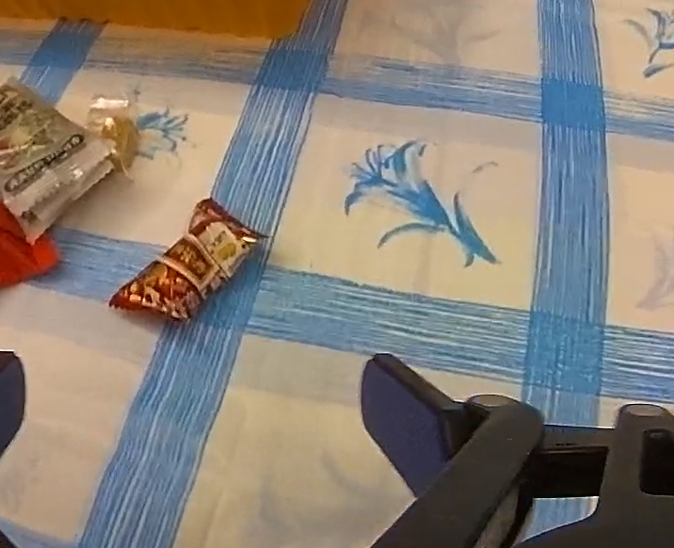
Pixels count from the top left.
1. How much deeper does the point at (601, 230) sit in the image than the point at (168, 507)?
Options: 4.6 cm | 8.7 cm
4.6 cm
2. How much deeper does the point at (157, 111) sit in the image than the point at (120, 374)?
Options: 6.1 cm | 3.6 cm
6.1 cm
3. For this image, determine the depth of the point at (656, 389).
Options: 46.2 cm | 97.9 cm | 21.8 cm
21.8 cm
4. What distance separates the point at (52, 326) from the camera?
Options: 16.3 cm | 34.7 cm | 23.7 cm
23.7 cm
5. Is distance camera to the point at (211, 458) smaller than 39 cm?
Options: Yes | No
Yes
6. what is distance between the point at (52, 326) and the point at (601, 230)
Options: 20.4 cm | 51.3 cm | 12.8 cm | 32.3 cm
20.4 cm
